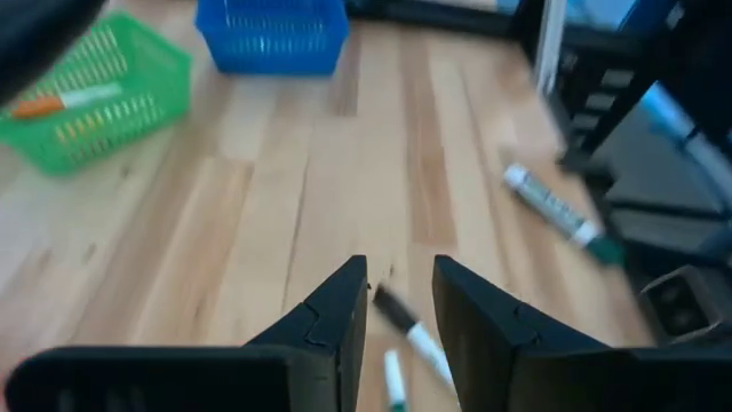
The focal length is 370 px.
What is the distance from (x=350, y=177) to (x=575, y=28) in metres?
0.46

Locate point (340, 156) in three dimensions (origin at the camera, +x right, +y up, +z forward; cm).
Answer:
(-2.6, 5.0, 35.0)

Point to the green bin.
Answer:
[97,97]

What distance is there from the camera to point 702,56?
0.53 m

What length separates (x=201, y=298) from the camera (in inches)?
9.81

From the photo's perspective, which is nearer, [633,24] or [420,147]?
[420,147]

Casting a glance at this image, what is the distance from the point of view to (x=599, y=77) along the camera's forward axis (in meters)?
0.56

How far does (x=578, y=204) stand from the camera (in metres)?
0.35

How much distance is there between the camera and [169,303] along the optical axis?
24.3cm

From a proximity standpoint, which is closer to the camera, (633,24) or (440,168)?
(440,168)

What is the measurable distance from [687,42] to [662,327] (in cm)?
48.2

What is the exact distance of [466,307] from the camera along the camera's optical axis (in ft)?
0.26

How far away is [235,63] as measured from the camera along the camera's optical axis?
1.286 feet

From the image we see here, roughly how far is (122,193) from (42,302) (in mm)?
92

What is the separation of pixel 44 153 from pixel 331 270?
0.731 feet

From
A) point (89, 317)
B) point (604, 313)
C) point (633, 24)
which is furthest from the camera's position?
point (633, 24)

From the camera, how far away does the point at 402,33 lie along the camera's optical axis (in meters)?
0.51

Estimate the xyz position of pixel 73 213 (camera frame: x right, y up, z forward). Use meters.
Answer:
(-0.220, -0.003, 0.274)
